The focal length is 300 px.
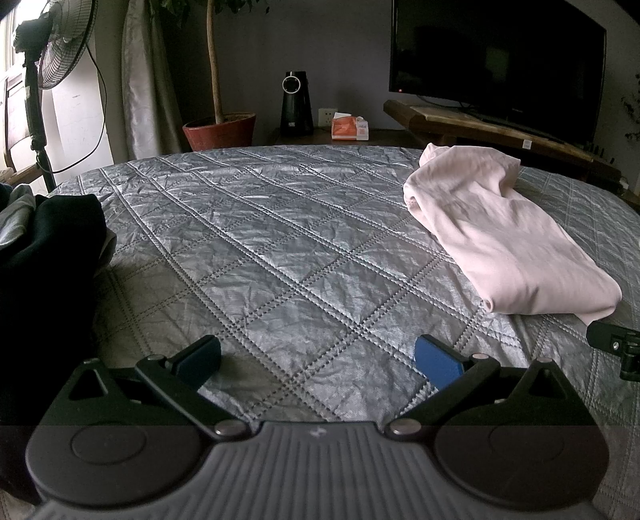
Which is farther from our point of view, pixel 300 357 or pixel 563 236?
pixel 563 236

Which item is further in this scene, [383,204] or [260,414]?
[383,204]

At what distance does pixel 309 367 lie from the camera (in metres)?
0.17

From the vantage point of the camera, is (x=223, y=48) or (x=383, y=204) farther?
(x=223, y=48)

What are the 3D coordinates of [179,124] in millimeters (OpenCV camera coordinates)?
(-583, -620, 1041)

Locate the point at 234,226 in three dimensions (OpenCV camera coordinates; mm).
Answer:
(-83, -46, 282)

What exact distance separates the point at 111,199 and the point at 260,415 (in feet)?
1.31

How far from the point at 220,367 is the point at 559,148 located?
1.37m

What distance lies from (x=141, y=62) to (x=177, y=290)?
44.23 inches

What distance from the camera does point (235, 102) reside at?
4.041 feet

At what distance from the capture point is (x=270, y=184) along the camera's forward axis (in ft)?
1.20

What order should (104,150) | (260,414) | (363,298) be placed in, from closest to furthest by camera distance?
(260,414) → (363,298) → (104,150)

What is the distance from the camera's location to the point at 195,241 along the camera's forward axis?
10.47 inches

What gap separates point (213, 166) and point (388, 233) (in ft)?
0.97

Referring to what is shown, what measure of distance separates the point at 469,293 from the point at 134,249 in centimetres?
30.3

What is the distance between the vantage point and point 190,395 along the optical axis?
0.08 meters

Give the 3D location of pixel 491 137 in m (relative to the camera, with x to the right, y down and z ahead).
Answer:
(0.626, -0.494, 0.881)

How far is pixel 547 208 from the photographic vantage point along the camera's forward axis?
0.35 meters

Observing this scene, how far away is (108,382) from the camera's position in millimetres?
72

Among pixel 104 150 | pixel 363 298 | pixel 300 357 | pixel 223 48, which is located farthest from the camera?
pixel 223 48

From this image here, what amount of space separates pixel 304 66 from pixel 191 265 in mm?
1305

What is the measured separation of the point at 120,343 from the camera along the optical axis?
16.9 cm

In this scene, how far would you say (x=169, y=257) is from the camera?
0.807 feet
